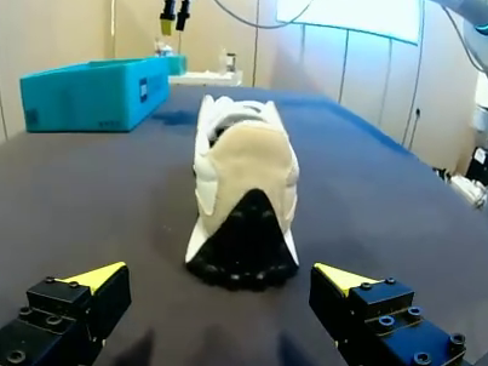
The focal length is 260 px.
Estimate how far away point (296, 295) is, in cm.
17.7
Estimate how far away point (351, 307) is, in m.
0.069
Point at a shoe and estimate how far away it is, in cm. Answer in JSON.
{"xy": [246, 167], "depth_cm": 15.5}
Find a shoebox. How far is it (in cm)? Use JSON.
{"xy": [107, 95], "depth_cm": 46.2}
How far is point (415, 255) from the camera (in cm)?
20.5
